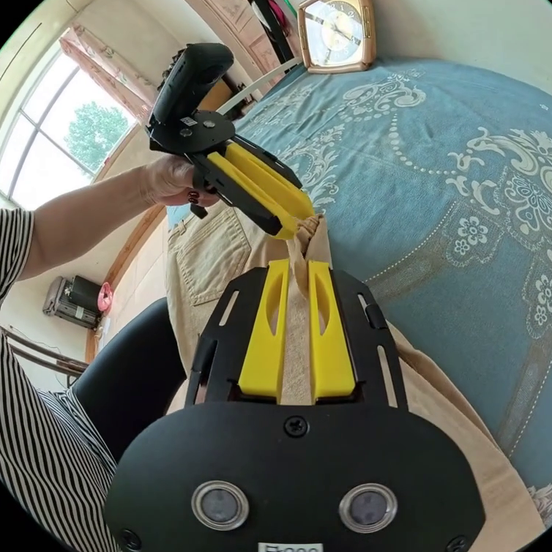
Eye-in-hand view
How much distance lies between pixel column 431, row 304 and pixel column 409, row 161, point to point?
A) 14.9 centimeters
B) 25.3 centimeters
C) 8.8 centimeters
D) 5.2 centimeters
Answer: B) 25.3 centimeters
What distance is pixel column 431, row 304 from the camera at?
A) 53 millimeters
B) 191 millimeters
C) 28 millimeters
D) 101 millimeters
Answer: B) 191 millimeters
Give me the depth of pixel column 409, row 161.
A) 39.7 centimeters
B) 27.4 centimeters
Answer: B) 27.4 centimeters
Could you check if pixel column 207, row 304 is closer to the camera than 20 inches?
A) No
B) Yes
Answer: B) Yes
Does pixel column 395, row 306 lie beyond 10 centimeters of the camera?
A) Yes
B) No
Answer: A) Yes
